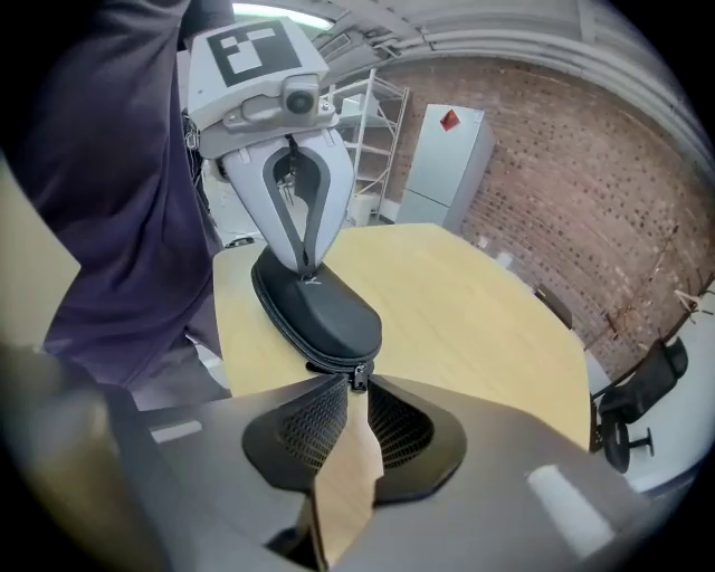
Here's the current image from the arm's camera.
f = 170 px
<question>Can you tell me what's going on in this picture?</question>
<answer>A white and grey gripper with a square marker and a camera on top is at one end of a dark zipped case on a light table, with another gripper's jaws at the near end and a person in dark clothing standing to the left.</answer>
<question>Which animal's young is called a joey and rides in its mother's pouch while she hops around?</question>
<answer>A kangaroo's young is called a joey.</answer>
<question>If you measured from the camera, would the pale wooden desk seen at [482, 323] or pixel [422, 245] be closer?</question>
<answer>Going with the pale wooden desk seen at [482, 323].</answer>
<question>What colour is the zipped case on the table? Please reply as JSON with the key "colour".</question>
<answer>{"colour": "black"}</answer>
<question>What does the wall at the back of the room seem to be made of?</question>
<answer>Reddish-brown bricks</answer>
